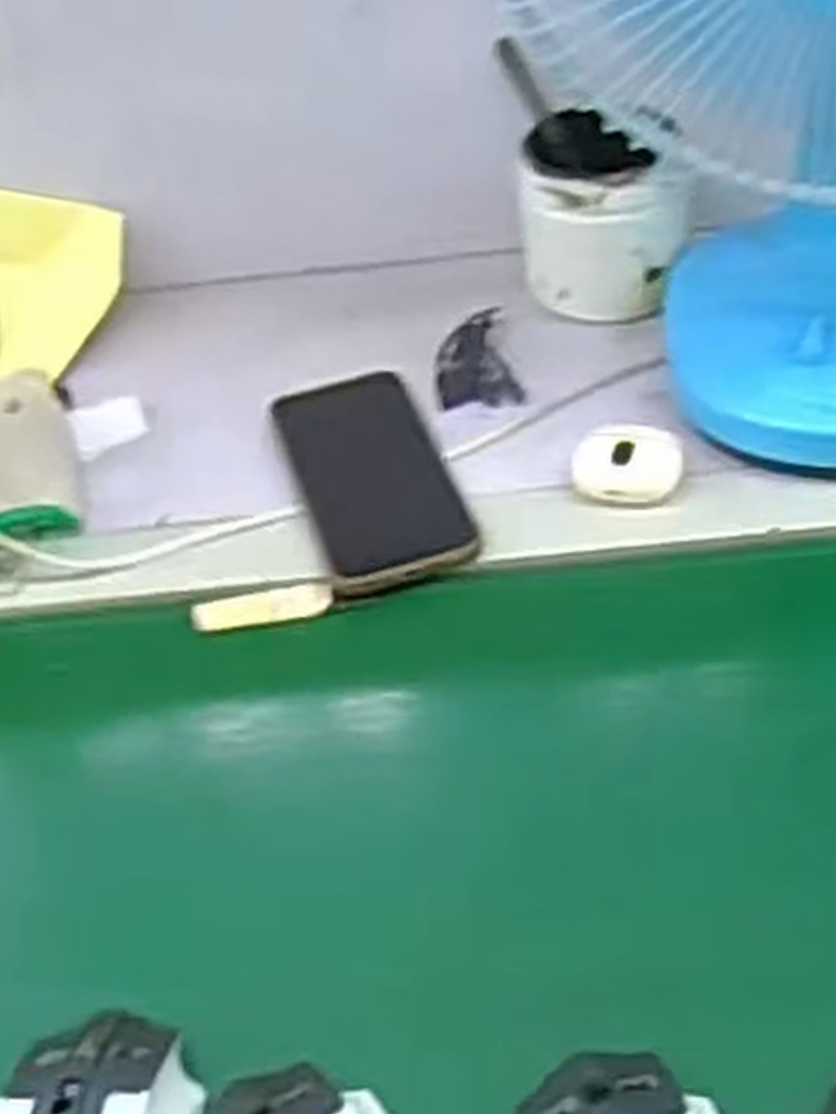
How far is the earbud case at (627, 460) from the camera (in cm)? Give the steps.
Edge pixels: (568, 467), (686, 466)
True size: about 5.8 cm
Apparent size = sqrt((686 - 568)^2 + (467 - 466)^2) = 118 px
Focal length: about 1470 px
Distance = focal length * true size / apparent size = 1470 * 5.8 / 118 = 72.3 cm
